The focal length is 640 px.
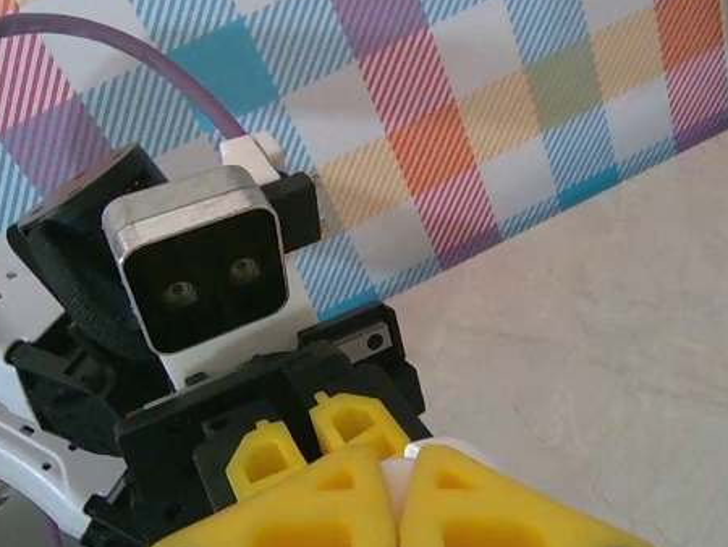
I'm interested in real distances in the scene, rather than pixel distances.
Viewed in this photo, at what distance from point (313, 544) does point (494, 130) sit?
0.710m

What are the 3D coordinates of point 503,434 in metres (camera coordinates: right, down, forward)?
(0.116, 0.133, 0.527)

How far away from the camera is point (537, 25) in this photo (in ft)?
2.257

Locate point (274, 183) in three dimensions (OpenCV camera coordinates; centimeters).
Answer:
(-2.6, -2.6, 18.6)

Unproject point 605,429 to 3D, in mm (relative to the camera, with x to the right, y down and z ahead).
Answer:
(188, 121, 491)

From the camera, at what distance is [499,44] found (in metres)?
0.688

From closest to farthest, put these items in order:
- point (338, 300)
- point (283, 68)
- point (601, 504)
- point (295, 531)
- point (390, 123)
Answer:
point (295, 531) < point (601, 504) < point (283, 68) < point (390, 123) < point (338, 300)

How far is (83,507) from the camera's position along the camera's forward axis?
0.409 meters

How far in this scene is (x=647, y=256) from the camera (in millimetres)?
622

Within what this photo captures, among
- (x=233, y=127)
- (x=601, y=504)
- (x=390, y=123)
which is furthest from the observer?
(x=390, y=123)

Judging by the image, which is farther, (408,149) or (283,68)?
(408,149)

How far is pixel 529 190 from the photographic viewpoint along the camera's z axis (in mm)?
787

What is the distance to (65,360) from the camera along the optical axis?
0.306m

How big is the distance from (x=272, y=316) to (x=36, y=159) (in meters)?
0.532

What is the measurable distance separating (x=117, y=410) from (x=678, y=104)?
2.490ft

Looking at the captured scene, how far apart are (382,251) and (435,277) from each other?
0.259 ft

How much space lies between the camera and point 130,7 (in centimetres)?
58.7

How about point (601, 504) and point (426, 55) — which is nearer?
point (601, 504)

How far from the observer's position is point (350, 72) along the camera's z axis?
26.10 inches

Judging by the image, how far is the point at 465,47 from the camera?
68.0 centimetres

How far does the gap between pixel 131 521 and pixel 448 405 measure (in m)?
0.279

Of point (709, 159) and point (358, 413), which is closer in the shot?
point (358, 413)

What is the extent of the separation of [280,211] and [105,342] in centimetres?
10.1
